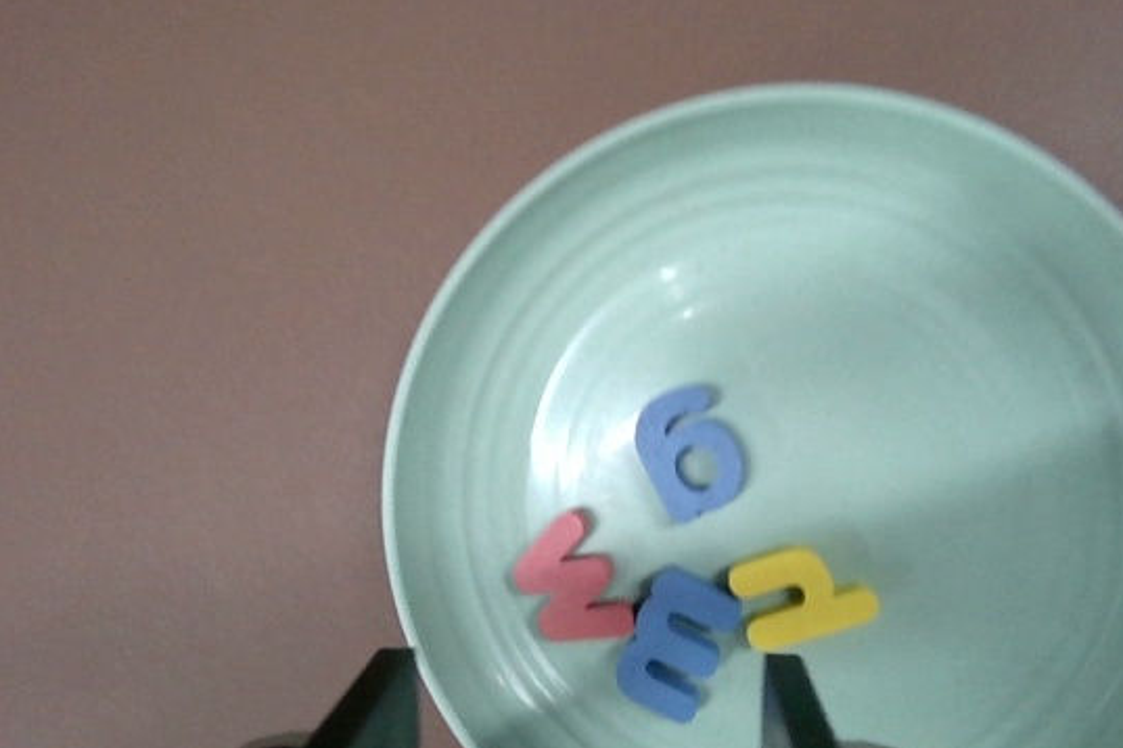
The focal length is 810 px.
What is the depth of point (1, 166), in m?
0.245
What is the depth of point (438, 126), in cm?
22.6
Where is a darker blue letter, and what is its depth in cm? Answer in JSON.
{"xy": [674, 642], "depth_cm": 21.3}
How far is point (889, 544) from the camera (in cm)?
20.8
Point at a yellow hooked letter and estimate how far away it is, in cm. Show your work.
Pixel: (824, 611)
Opposite edges: (789, 548), (817, 638)
Size in the image = sqrt((817 - 789)**2 + (638 - 548)**2) = 94 px
True size ~ 2.4 cm
Depth = focal length * true size / size in the image = 810 * 2.4 / 94 = 20.7 cm
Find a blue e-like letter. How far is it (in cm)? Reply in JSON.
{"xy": [691, 450], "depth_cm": 21.4}
